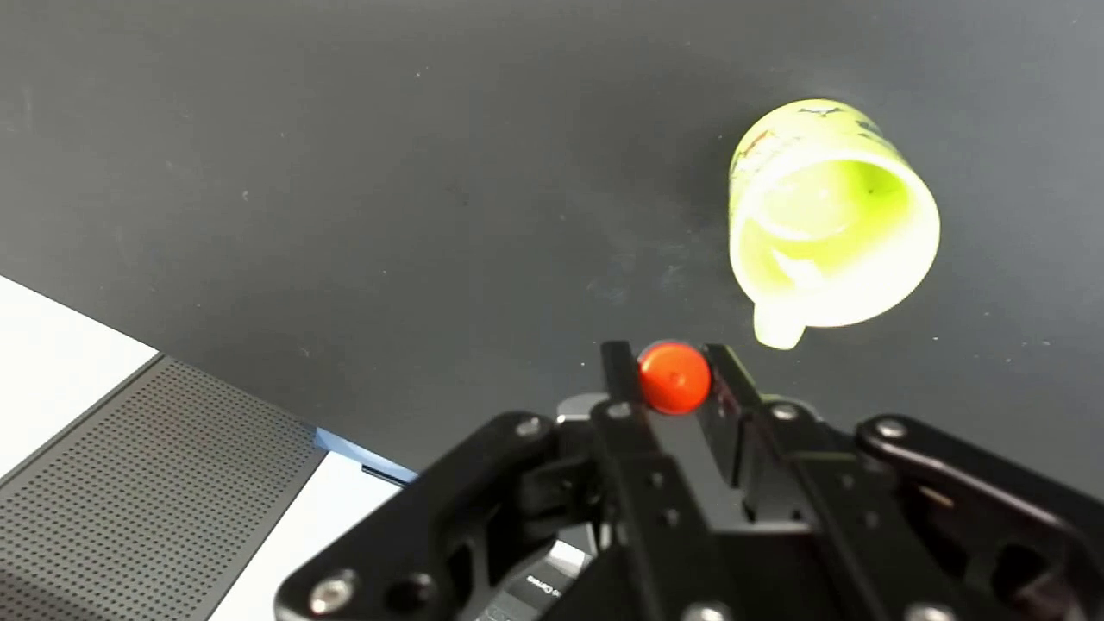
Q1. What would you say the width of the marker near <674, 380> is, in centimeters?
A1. 1.8

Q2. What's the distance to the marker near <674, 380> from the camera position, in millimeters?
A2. 153

